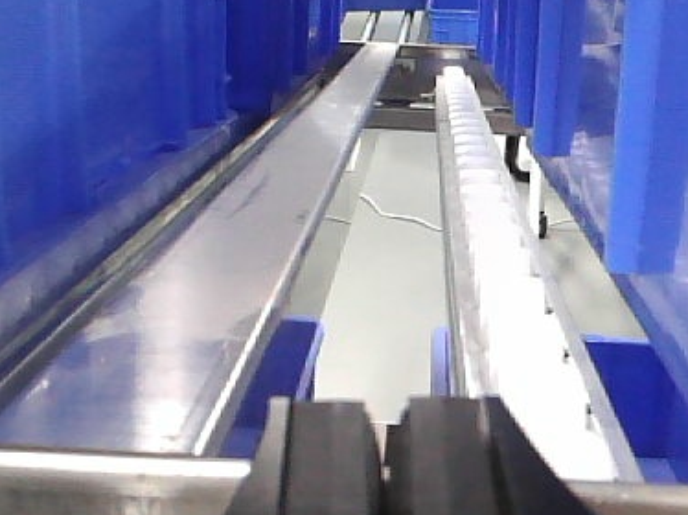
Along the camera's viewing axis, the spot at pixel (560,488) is 3.5 inches out.
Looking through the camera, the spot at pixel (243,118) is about 24.2 inches away.
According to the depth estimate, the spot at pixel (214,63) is 21.1 inches from the camera.
